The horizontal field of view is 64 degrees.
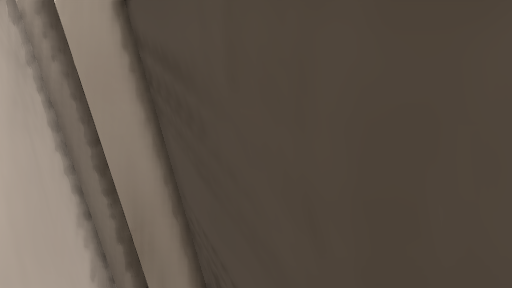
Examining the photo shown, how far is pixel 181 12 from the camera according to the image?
0.378 meters

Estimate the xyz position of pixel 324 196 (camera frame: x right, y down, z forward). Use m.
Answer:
(0.038, 0.029, 0.230)

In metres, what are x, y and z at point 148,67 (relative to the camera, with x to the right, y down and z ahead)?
(-0.166, -0.118, 0.635)

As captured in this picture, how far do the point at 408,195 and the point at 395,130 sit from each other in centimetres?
2.7

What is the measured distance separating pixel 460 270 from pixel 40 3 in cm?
81.2

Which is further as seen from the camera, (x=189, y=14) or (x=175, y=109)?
(x=175, y=109)

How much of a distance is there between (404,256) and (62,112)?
75.6cm

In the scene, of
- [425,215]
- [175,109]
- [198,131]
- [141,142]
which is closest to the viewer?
[425,215]

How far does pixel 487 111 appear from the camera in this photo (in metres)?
0.120

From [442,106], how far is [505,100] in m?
0.022

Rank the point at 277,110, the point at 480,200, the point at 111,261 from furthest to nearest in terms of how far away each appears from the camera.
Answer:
the point at 111,261, the point at 277,110, the point at 480,200

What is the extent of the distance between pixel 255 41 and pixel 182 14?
154 millimetres

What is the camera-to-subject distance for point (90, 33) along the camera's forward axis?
64.0 centimetres

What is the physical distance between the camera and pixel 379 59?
0.509 ft

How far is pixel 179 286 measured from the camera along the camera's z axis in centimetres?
76.6

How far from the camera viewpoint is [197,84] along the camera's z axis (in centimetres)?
40.3

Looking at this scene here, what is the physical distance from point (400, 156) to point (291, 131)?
9.0cm

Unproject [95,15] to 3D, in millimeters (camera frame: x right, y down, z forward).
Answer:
(-249, -200, 639)

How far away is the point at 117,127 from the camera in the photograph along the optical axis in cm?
67.8

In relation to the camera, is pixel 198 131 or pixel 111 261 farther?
pixel 111 261

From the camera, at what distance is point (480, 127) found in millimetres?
124

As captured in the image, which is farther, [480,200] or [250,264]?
[250,264]

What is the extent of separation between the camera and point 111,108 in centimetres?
67.0
